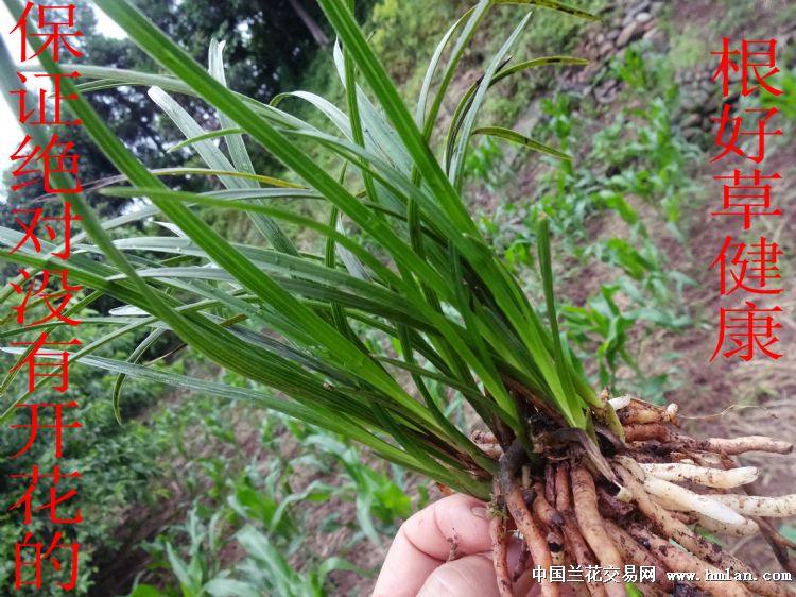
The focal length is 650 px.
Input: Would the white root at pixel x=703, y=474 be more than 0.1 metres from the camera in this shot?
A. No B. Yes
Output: B
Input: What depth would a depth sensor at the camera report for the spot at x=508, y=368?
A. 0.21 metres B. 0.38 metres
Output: A
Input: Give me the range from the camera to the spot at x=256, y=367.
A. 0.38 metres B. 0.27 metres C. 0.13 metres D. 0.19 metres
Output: D
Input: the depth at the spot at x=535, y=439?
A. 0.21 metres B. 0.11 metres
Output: A
